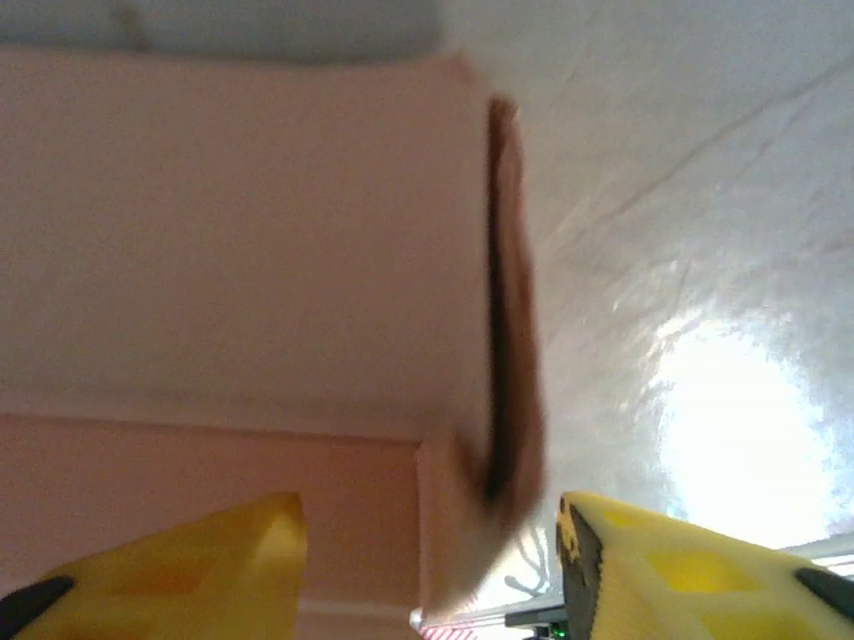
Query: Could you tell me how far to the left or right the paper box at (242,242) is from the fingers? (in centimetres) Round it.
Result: left 3 centimetres
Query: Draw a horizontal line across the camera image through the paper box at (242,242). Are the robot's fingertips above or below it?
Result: below
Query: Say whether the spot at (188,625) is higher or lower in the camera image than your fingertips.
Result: lower
